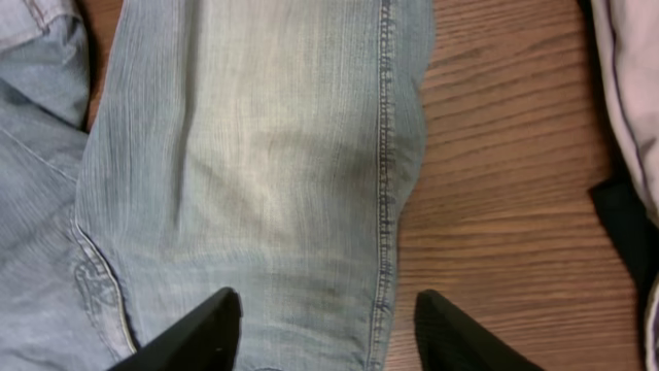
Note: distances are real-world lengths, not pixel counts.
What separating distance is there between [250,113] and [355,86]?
0.082m

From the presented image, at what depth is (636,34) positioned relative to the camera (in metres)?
0.182

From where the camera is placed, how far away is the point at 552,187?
237mm

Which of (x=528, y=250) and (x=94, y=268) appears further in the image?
(x=94, y=268)

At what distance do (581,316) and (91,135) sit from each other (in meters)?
0.413

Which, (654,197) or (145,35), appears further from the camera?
(145,35)

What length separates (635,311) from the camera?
9.63 inches

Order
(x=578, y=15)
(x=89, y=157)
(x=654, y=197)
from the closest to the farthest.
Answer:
1. (x=654, y=197)
2. (x=578, y=15)
3. (x=89, y=157)

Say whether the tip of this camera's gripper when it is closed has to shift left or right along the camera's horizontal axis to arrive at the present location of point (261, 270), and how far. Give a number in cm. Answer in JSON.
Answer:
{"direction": "left", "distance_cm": 5.4}

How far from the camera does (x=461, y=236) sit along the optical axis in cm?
25.1

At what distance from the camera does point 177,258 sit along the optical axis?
284 millimetres

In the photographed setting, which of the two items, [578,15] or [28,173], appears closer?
[578,15]

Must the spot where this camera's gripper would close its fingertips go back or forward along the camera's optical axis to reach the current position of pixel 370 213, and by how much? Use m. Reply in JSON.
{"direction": "forward", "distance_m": 0.160}

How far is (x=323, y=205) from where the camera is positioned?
260mm

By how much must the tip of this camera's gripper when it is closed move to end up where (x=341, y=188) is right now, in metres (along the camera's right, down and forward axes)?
(0.011, -0.032, 0.161)

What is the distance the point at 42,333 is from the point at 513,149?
0.442m

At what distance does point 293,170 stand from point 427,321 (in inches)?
7.36

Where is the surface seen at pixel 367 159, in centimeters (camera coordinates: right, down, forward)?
(3.0, -1.8, 24.9)

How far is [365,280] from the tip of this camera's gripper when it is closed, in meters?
0.178

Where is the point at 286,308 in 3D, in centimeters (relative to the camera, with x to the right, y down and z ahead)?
(-3.3, 10.4, 27.9)

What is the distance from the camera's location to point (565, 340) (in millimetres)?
255

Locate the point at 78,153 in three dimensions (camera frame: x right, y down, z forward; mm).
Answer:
(-208, -26, 278)

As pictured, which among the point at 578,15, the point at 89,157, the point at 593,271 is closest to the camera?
the point at 578,15

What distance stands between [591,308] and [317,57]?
27.7 centimetres

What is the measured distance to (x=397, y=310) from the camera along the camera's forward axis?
269mm

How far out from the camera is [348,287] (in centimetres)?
26.8
